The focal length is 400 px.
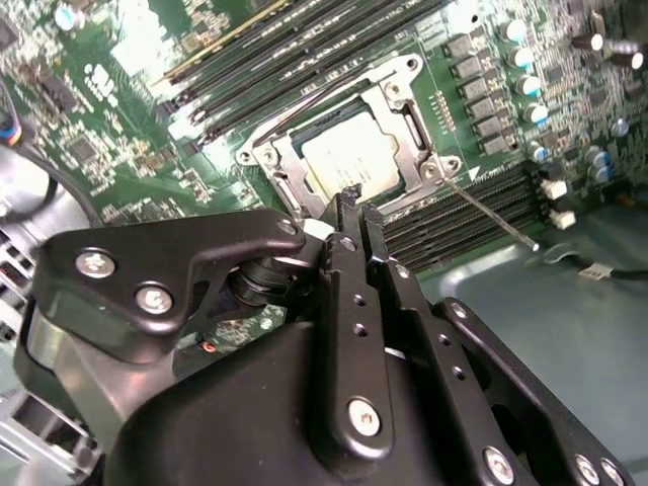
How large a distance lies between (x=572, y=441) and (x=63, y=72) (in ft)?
0.792

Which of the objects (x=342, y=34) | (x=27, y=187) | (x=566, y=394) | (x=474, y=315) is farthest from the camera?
(x=27, y=187)

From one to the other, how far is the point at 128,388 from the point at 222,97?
158 millimetres

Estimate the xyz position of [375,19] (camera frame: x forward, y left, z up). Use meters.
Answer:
(0.177, -0.023, 0.098)

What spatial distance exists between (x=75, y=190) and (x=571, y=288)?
0.856 ft

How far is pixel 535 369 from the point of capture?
0.174 meters

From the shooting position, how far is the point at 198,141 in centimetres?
20.6

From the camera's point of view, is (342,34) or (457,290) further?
(457,290)

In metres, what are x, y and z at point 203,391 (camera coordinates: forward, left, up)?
(0.064, 0.019, -0.024)

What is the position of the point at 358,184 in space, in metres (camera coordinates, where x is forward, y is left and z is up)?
(0.207, -0.019, 0.028)

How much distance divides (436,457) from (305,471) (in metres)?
0.027

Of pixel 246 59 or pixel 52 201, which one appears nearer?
pixel 246 59

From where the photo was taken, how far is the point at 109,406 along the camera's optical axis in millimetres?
63

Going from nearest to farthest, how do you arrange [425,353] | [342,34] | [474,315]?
[425,353]
[474,315]
[342,34]

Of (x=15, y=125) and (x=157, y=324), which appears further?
(x=15, y=125)

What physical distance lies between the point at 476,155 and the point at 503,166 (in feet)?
0.056

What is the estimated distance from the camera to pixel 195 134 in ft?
0.668

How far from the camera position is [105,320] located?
0.065 m

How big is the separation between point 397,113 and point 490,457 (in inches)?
6.36

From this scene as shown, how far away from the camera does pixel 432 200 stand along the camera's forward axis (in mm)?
222

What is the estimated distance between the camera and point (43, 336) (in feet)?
0.227

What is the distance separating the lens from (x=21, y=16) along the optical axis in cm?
17.9

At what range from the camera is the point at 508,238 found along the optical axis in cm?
23.2
